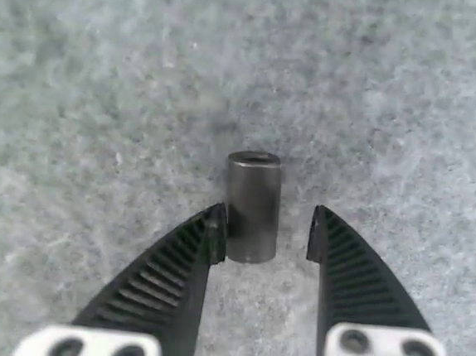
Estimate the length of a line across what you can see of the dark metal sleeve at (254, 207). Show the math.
True size ≈ 1.7 cm
Opposite edges: (227, 207), (278, 207)
Size in the image = 278 − 227 = 51 px
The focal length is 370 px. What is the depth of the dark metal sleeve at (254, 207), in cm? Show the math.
Depth = focal length × true size ÷ size in the image = 370 × 1.7 ÷ 51 = 12.3 cm
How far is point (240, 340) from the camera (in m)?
0.150
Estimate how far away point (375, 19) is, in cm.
12.5
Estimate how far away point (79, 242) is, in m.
0.130
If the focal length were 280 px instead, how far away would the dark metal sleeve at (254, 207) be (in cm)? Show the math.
Depth = focal length × true size ÷ size in the image = 280 × 1.7 ÷ 51 = 9.3 cm
